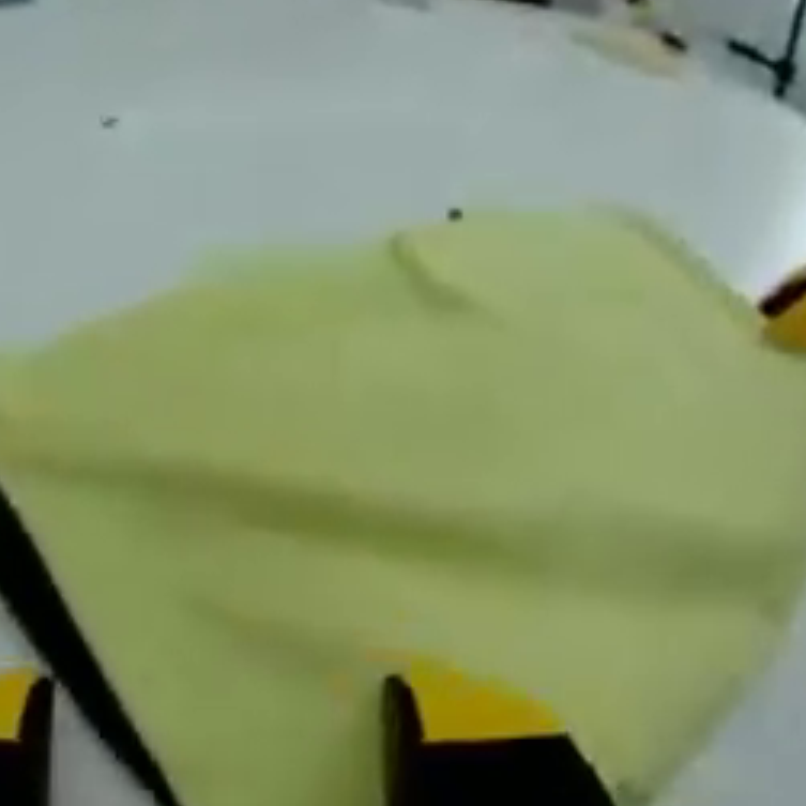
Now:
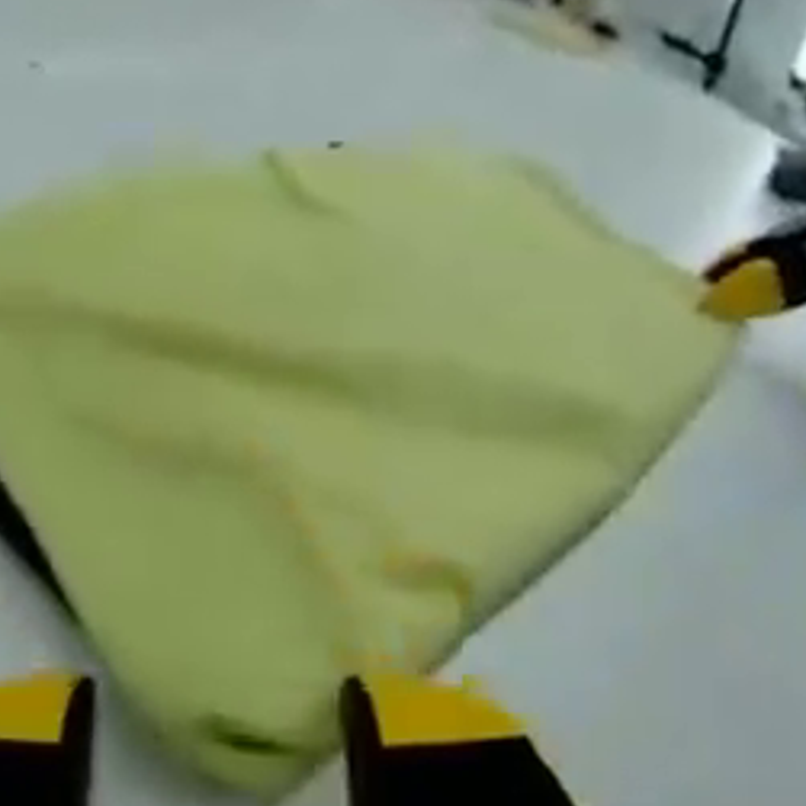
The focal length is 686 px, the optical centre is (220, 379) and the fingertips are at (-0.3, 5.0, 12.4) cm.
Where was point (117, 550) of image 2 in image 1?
[251, 784]
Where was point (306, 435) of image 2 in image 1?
[456, 618]
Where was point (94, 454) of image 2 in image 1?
[221, 665]
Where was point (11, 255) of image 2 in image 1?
[105, 390]
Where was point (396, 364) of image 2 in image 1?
[549, 516]
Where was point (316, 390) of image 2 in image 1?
[465, 558]
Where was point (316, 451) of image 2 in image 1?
[467, 637]
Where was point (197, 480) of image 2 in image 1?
[332, 681]
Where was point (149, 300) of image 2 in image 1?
[272, 454]
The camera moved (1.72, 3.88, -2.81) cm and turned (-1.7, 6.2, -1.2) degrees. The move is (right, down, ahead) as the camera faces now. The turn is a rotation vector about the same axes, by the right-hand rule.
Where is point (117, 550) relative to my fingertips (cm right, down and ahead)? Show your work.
Match in image 1: (251, 784)
Lens distortion: too large to triangulate
Depth ≈ 14.6 cm
Right of the camera ≈ -2.3 cm
Down from the camera ≈ 3.8 cm
From the fingertips = (right, down, depth) - fingertips = (-2.3, 3.8, 14.6) - (-0.3, 5.0, 12.4) = (-2.0, -1.2, 2.2) cm
Between the fingers? no
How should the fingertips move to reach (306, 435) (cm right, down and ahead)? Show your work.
Match in image 1: (456, 618)
Lens distortion: too large to triangulate
Depth ≈ 18.3 cm
Right of the camera = (x - centre x) × depth / focal length = (306 - 220) × 18.3 / 686 = 2.3 cm
Down from the camera = (y - centre y) × depth / focal length = (435 - 379) × 18.3 / 686 = 1.5 cm
From the fingertips = (right, down, depth) - fingertips = (2.3, 1.5, 18.3) - (-0.3, 5.0, 12.4) = (2.6, -3.5, 5.9) cm
Between the fingers? no
